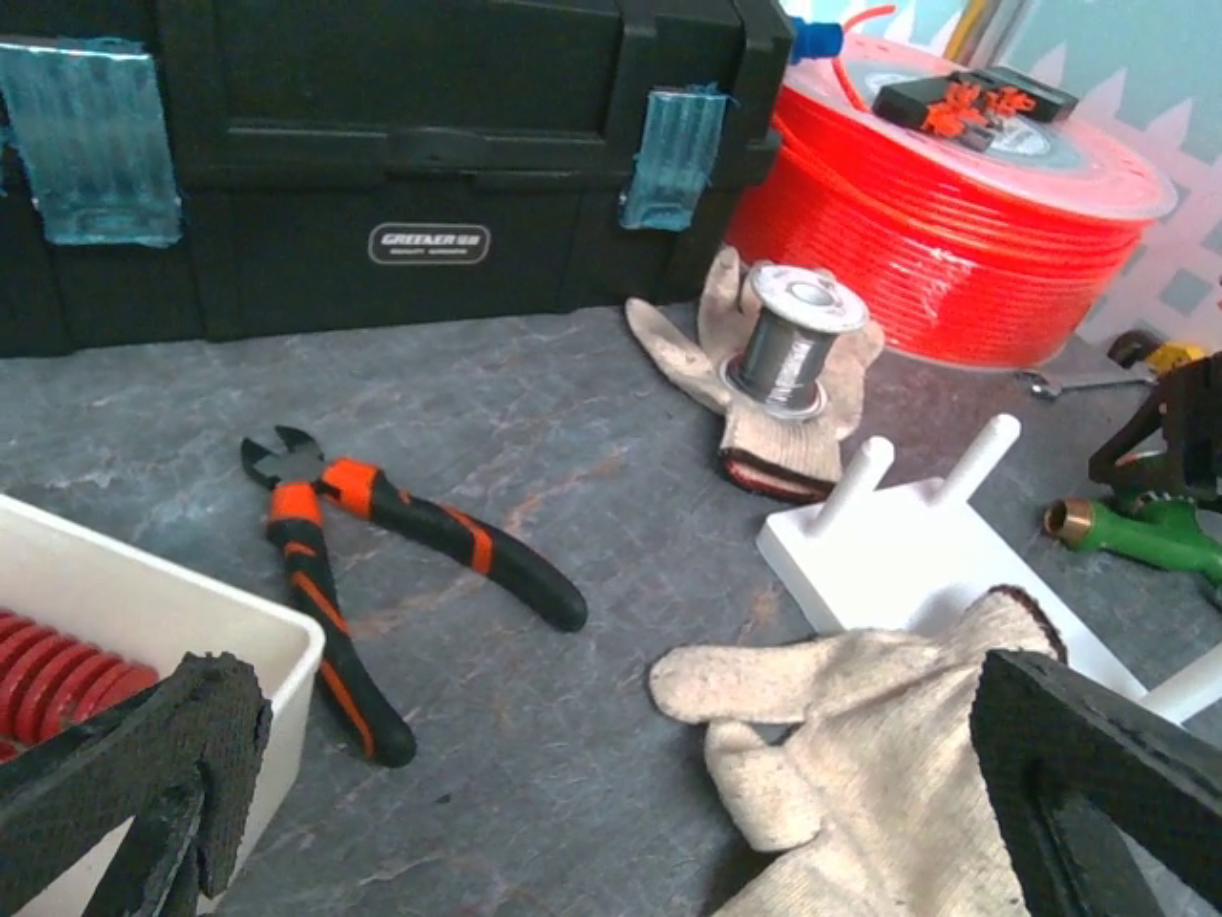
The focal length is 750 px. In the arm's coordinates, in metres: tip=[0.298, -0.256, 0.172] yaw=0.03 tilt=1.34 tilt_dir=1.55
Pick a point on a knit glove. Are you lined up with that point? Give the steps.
Knit glove: at (860, 734)
Going straight down, the gripper lands: below the picture
Error right in the picture ≈ 0.114 m
Error up in the picture ≈ 0.093 m
Picture right, in the arm's axes = (cos(yaw), sin(yaw)) = (cos(0.03), sin(0.03)) = (1.000, 0.030)
Picture up, in the arm's axes = (-sin(yaw), cos(yaw)) = (-0.030, 1.000)
Move = error right * picture right + error up * picture up = 0.114 * (1.000, 0.030) + 0.093 * (-0.030, 1.000) = (0.111, 0.096) m
Goal = tip + move = (0.298, -0.256) + (0.111, 0.096) = (0.409, -0.160) m
Length of the move = sqrt(0.111^2 + 0.096^2) = 0.147 m
Lined up (within 0.02 m)? 0.147 >= 0.02, so no
